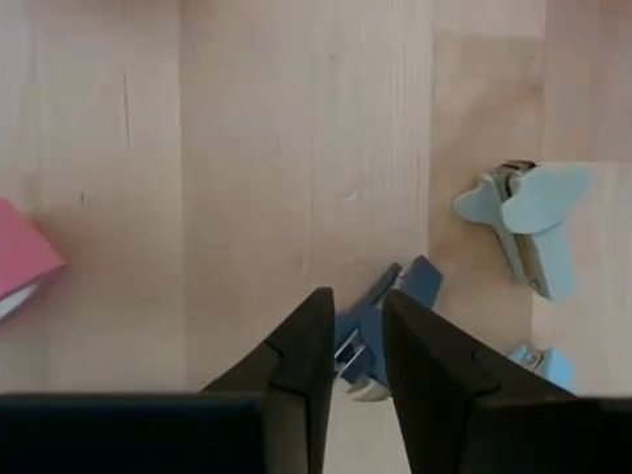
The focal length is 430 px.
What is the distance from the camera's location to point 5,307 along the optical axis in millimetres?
132

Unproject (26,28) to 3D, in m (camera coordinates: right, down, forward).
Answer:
(-0.094, -0.068, 0.139)

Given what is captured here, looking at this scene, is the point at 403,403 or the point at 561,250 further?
the point at 561,250

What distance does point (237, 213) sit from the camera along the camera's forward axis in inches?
6.17

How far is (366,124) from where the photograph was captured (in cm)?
16.1

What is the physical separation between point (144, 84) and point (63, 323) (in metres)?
0.09

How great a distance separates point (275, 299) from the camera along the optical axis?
0.532 ft

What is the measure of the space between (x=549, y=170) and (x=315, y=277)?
0.09 meters

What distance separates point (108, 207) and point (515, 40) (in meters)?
0.17

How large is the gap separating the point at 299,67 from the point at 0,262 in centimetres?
11.0

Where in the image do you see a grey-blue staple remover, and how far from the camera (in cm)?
[420, 285], 16.3 cm

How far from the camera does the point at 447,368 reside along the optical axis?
6.7 centimetres

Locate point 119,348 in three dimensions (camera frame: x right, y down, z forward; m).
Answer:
(-0.071, 0.040, 0.155)

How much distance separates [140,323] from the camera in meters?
0.15

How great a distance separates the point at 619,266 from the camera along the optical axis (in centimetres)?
18.4

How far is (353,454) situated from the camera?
0.570 feet

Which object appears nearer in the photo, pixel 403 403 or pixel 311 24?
pixel 403 403
